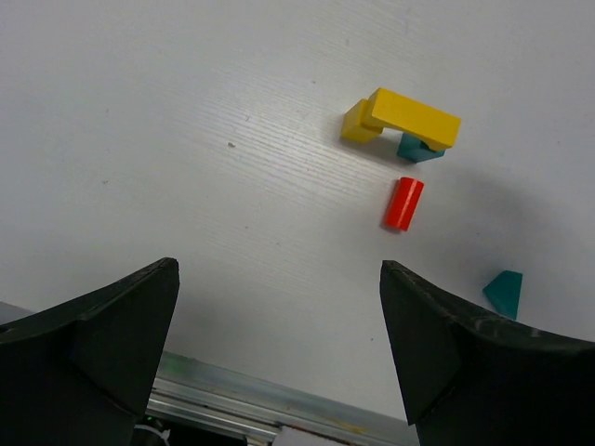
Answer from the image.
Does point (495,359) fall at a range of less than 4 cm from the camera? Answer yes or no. No.
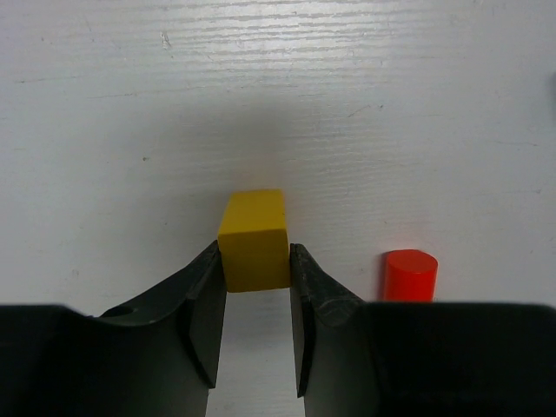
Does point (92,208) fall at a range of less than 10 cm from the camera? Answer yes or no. No.
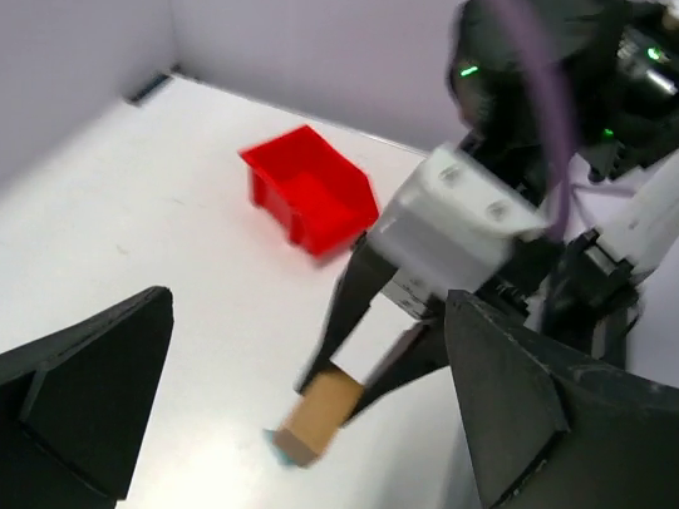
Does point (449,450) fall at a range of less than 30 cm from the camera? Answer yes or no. No.
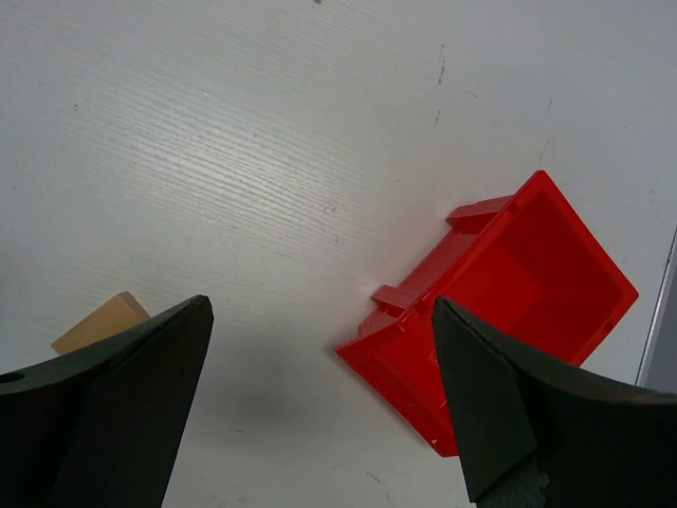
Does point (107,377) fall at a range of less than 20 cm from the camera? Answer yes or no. Yes.
